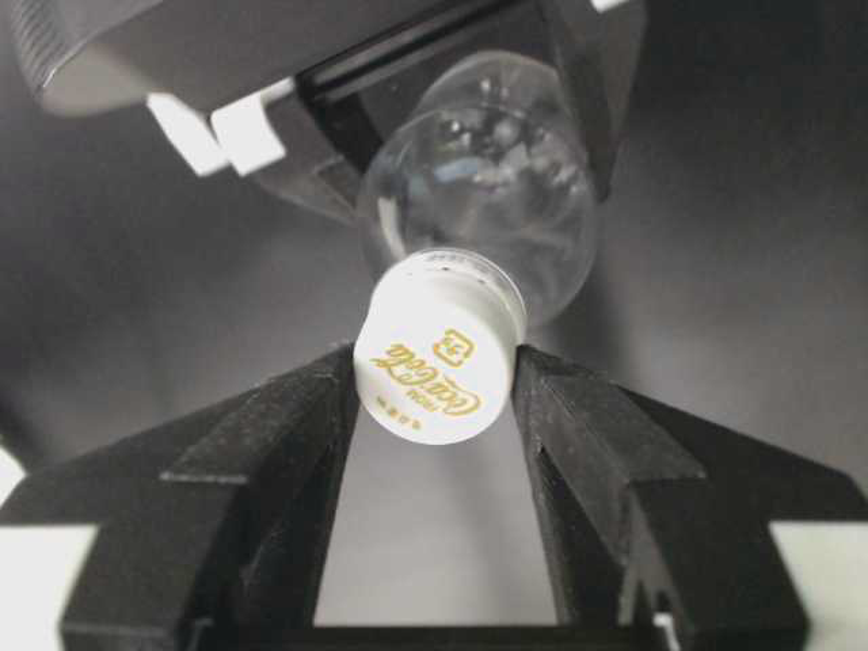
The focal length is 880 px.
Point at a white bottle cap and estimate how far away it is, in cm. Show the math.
Position in the image: (444, 326)
Edge pixels: (414, 441), (462, 250)
Size in the image = sqrt((462 - 414)**2 + (441 - 250)**2) = 197 px
Physical size ~ 3.9 cm
Depth = focal length * physical size / size in the image = 880 * 3.9 / 197 = 17.4 cm
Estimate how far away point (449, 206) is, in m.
0.215
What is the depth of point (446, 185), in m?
0.216
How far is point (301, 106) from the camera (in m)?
0.238
